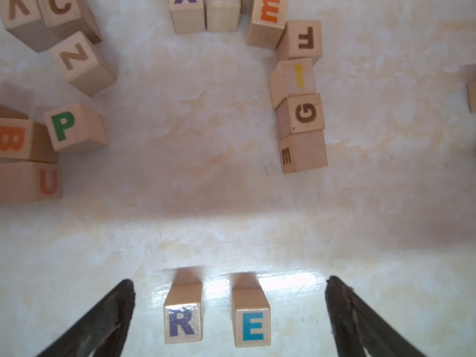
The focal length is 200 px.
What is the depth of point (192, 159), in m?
0.193
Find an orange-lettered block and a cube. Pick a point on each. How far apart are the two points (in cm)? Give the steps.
Orange-lettered block: at (20, 140), depth ~ 15.6 cm
Cube: at (84, 67), depth ~ 16.2 cm
Offset across the image ~ 7.2 cm
Depth offset = 16.2 - 15.6 = 0.6 cm
Straight-line distance = sqrt(offset across the image**2 + depth offset**2) = sqrt(7.2**2 + 0.6**2) = 7.2 cm
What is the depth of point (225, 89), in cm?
19.7
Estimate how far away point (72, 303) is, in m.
0.181
